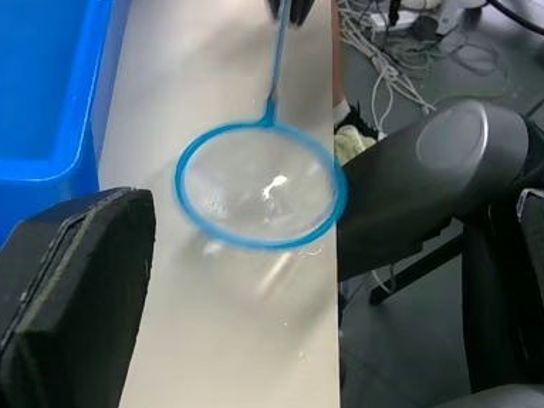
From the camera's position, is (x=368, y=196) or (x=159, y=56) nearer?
(x=159, y=56)

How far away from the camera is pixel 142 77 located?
14.07 inches

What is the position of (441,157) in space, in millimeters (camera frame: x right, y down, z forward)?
(130, -36, 427)

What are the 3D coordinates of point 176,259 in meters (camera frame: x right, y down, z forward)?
(-0.050, 0.029, 0.293)

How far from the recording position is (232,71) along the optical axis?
0.366m

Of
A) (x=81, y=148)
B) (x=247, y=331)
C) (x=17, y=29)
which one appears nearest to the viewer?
(x=81, y=148)

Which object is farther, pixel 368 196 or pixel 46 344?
pixel 368 196

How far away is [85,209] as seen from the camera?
78mm

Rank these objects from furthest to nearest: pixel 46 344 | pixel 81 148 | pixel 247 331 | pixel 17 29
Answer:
1. pixel 17 29
2. pixel 247 331
3. pixel 81 148
4. pixel 46 344

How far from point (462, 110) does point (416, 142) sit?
44mm

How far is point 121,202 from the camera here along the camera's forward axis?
82 millimetres

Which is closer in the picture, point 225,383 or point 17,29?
point 225,383

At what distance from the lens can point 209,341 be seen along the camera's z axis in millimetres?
275

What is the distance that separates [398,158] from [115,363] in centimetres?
41.2

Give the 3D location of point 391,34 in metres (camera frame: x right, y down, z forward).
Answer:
(0.274, -0.389, 1.292)

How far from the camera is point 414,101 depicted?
3.858 ft

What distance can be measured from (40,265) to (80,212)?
0.041ft

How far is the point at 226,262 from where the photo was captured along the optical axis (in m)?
0.293

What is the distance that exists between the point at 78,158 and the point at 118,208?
0.143 metres

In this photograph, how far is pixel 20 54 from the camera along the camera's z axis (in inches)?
13.73

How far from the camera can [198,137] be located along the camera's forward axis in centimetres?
33.2

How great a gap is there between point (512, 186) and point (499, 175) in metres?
0.018

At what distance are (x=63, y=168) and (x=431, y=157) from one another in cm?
30.5
